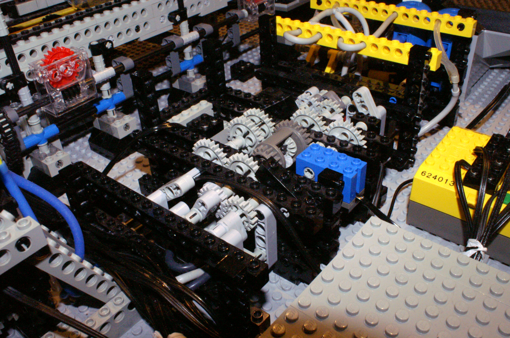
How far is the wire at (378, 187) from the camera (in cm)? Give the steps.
Edge pixels: (383, 163), (374, 205)
True span ~ 2.3 cm
Span in the image = sqrt((383 - 374)**2 + (205 - 163)**2) = 43 px
Focal length ~ 470 px
Distance = focal length * true span / span in the image = 470 * 2.3 / 43 = 25.1 cm
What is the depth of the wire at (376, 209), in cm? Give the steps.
Edge pixels: (357, 193), (395, 225)
True span ~ 2.4 cm
Span in the image = sqrt((395 - 357)**2 + (225 - 193)**2) = 50 px
Distance = focal length * true span / span in the image = 470 * 2.4 / 50 = 22.6 cm
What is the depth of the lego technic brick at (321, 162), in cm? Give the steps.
Edge pixels: (301, 152), (363, 189)
True span ~ 3.7 cm
Span in the image = sqrt((363 - 301)**2 + (189 - 152)**2) = 72 px
Distance = focal length * true span / span in the image = 470 * 3.7 / 72 = 24.2 cm
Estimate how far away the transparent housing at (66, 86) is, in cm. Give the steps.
Edge pixels: (52, 47), (72, 109)
True span ~ 4.1 cm
Span in the image = sqrt((72 - 52)**2 + (109 - 47)**2) = 65 px
Distance = focal length * true span / span in the image = 470 * 4.1 / 65 = 29.6 cm
